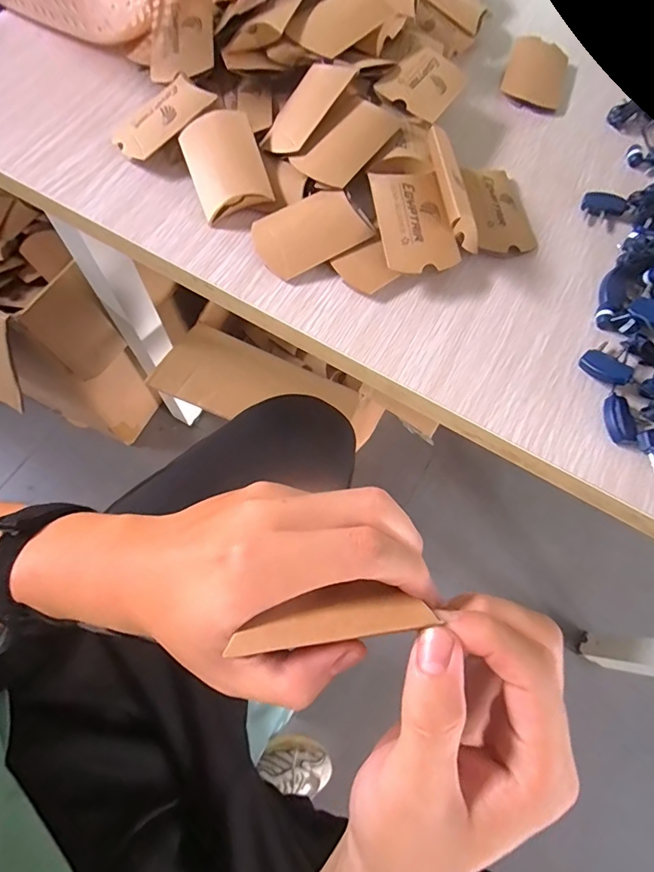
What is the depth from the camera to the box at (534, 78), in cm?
45.0
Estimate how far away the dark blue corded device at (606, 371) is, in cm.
33.6
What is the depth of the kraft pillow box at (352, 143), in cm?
36.3
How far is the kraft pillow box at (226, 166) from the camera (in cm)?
36.9
